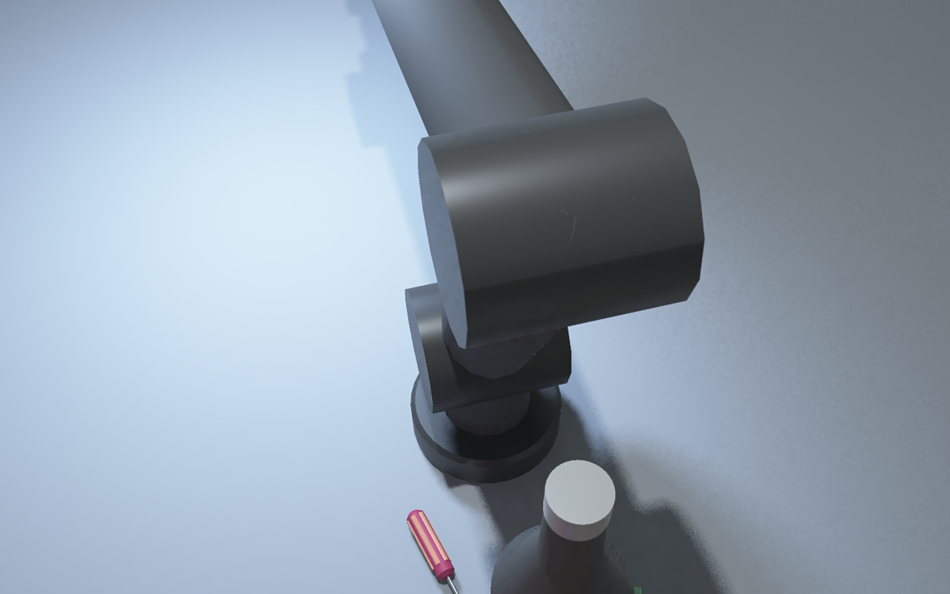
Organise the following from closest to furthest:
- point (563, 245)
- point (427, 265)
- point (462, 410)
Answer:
point (563, 245)
point (462, 410)
point (427, 265)

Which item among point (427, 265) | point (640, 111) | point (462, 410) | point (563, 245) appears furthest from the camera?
point (427, 265)

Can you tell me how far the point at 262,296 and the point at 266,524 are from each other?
232 mm

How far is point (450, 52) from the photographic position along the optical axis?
455 millimetres

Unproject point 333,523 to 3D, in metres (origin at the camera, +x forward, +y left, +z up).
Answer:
(0.689, 0.111, -0.177)

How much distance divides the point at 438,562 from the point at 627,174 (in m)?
0.397

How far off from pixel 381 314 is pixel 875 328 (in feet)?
1.482

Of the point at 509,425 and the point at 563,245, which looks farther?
the point at 509,425

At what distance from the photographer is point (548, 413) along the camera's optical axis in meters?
0.709

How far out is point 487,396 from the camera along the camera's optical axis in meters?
0.632

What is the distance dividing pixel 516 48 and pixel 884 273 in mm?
546

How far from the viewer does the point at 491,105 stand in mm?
408

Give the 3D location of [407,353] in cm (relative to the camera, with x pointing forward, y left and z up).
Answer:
(78.9, 6.0, -5.1)

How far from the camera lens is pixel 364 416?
2.458 feet

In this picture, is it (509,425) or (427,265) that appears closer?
(509,425)

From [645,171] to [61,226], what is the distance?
28.58 inches

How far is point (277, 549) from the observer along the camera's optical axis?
0.677 meters

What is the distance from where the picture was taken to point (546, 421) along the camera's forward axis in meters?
0.704

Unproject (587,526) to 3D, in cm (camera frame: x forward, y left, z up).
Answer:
(36.9, -4.7, -9.6)

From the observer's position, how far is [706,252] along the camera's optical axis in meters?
0.861

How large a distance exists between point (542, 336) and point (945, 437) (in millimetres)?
443

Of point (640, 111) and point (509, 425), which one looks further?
point (509, 425)

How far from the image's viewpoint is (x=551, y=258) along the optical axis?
0.350 metres
